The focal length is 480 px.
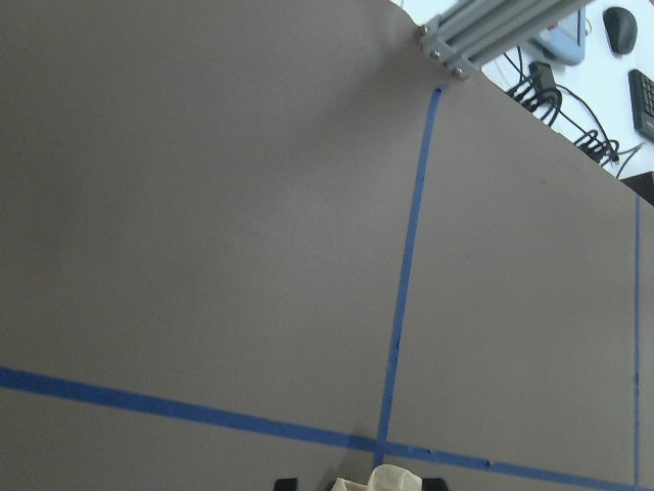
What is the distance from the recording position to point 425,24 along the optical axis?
473 millimetres

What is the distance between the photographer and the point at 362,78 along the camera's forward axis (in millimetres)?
427

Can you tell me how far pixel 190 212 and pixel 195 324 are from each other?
0.245 feet

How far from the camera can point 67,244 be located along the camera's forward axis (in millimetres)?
275

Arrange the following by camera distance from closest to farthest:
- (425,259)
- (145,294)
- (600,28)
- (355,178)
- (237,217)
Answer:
(145,294), (237,217), (355,178), (425,259), (600,28)

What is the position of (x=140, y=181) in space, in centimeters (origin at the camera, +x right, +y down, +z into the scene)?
(-12.0, -4.3, 30.4)

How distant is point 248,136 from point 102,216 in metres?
0.120

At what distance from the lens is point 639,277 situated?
2.120ft

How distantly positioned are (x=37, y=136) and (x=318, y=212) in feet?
0.634

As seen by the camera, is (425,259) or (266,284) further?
(425,259)

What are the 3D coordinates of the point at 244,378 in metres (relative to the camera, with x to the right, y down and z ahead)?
(-0.055, 0.087, 0.317)

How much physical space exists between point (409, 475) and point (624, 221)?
50.3 cm

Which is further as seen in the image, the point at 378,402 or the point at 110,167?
the point at 378,402

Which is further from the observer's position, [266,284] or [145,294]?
[266,284]

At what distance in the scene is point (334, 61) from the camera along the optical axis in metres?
0.413

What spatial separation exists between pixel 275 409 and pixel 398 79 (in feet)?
1.041

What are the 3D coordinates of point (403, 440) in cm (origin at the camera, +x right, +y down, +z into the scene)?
(6.0, 15.3, 37.9)

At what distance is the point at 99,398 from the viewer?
0.270 meters

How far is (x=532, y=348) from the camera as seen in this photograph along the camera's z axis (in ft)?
1.615

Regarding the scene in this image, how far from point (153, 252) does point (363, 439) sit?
205 mm

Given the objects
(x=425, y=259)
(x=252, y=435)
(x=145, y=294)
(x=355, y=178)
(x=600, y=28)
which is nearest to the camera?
(x=145, y=294)

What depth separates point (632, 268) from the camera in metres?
0.640

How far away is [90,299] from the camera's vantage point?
276 mm
